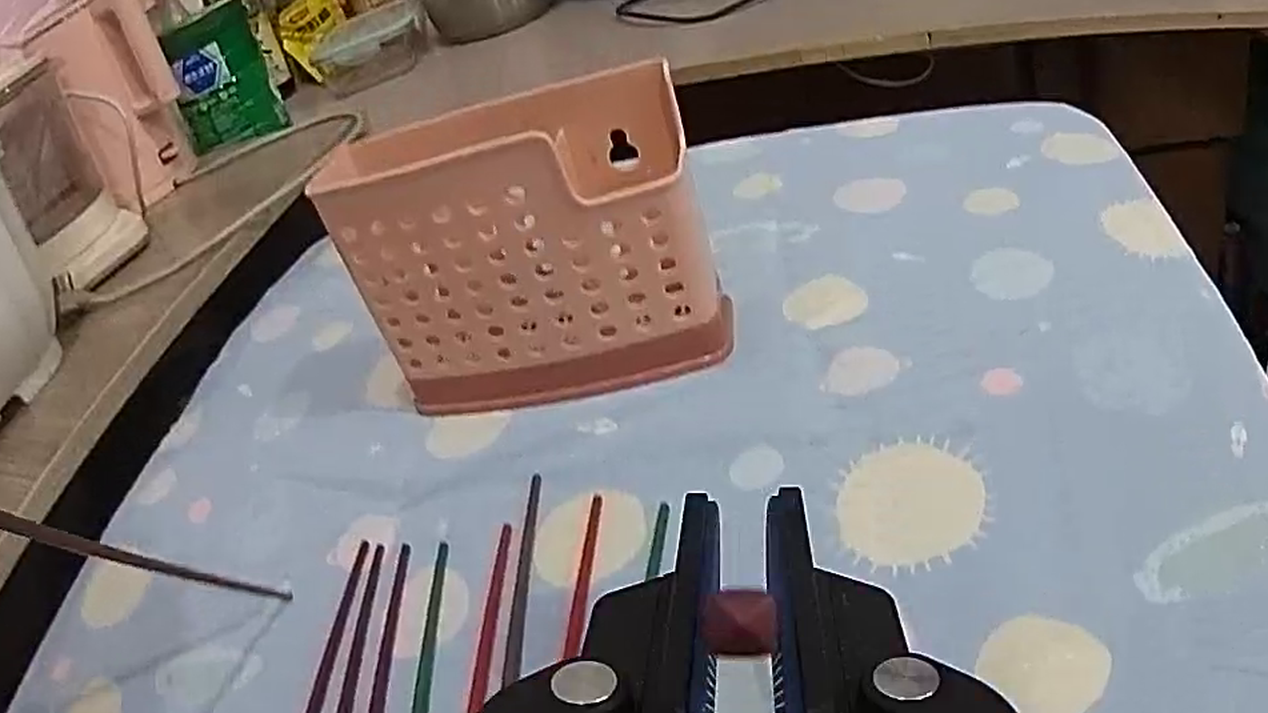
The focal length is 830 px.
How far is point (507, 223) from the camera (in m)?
0.371
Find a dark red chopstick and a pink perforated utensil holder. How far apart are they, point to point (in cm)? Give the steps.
Dark red chopstick: at (328, 657), depth ≈ 31.5 cm
Pink perforated utensil holder: at (522, 243), depth ≈ 37.8 cm
Gap across the image ≈ 20.5 cm
Depth gap = 37.8 − 31.5 = 6.3 cm
Straight-line distance = √(gap across the image² + depth gap²) = √(20.5² + 6.3²) = 21.4 cm
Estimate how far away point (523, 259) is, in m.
0.384
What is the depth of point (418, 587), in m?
0.344
